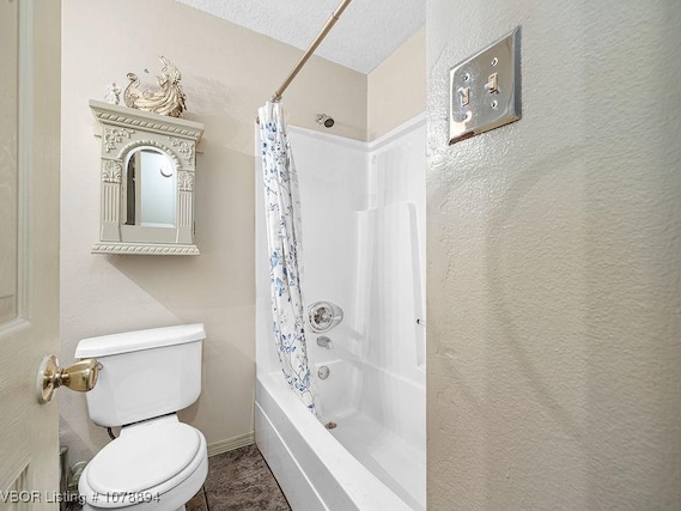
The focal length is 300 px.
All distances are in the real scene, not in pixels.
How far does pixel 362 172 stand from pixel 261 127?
0.79m

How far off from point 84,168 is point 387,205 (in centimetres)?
157

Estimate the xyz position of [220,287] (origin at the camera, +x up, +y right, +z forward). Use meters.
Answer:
(-0.18, -0.66, 1.71)

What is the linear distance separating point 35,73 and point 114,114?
1090 mm

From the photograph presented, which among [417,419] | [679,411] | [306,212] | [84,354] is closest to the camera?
[679,411]

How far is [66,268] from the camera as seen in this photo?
4.62 feet

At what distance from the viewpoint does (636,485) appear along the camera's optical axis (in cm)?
31

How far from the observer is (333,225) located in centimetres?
204

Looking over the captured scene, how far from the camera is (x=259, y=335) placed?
177 centimetres

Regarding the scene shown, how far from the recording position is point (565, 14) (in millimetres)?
371

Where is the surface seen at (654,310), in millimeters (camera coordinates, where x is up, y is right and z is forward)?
(-57, 325, 297)

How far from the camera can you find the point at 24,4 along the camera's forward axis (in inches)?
18.5

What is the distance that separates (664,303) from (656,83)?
0.23 metres

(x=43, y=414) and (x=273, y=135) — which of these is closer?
(x=43, y=414)

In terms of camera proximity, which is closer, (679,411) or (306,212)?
(679,411)

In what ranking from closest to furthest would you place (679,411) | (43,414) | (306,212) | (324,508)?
(679,411) → (43,414) → (324,508) → (306,212)

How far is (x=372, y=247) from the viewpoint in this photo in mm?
2018

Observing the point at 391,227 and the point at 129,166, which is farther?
the point at 391,227

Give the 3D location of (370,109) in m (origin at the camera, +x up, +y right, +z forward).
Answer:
(1.05, 0.22, 2.16)

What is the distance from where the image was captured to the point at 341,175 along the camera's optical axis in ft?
6.75

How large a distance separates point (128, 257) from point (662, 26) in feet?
6.01

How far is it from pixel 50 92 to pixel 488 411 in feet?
2.95

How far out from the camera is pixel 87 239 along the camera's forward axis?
145cm
